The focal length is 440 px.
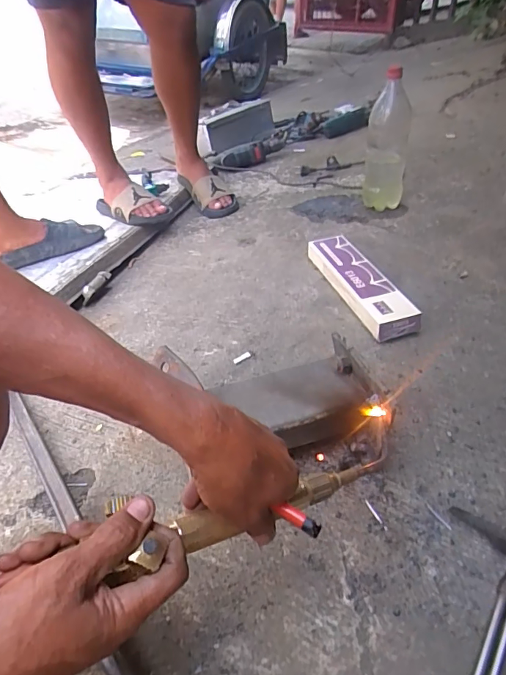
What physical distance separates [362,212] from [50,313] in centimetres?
98.0

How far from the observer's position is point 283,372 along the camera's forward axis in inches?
23.96

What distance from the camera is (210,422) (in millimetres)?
285

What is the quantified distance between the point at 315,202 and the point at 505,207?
0.46 metres

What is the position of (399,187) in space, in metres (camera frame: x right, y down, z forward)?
(0.358, -0.367, 1.076)

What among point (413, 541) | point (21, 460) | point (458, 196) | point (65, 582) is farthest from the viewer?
point (458, 196)

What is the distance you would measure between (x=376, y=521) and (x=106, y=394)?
15.50 inches

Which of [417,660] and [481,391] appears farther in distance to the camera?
[481,391]

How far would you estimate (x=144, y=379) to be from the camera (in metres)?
0.28

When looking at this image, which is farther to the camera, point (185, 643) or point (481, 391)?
point (481, 391)

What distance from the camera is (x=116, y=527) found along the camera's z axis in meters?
0.28

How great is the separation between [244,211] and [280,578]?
0.99m

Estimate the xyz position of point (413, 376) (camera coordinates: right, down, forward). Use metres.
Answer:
(0.252, 0.061, 0.692)

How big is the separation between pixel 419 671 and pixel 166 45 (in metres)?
1.22

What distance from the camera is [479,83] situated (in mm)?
1948

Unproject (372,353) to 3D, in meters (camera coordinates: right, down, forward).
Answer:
(0.199, 0.026, 0.729)

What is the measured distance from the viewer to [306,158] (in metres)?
1.55

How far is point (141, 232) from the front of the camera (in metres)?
1.16

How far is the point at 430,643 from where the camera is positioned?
1.413ft

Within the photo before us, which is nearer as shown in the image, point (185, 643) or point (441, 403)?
point (185, 643)

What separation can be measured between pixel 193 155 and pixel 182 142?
0.05 m

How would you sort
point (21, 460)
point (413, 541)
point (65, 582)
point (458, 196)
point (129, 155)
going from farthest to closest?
point (129, 155) → point (458, 196) → point (21, 460) → point (413, 541) → point (65, 582)

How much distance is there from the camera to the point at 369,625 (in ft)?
1.45
